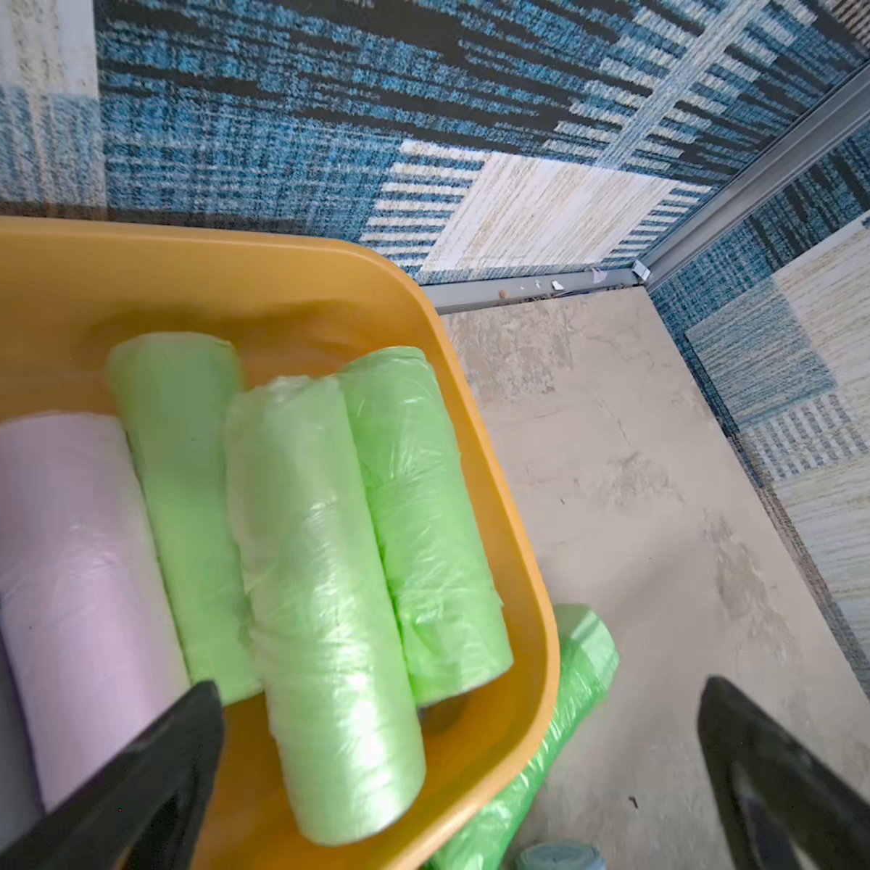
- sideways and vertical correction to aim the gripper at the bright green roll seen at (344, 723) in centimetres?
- Left: 4 centimetres, then down: 6 centimetres
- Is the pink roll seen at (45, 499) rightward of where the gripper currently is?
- No
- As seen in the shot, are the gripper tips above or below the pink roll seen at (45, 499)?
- Below
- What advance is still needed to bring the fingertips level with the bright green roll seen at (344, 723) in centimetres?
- 4 centimetres
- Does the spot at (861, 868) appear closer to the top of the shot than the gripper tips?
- No
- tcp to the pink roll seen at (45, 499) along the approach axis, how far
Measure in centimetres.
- 7 centimetres
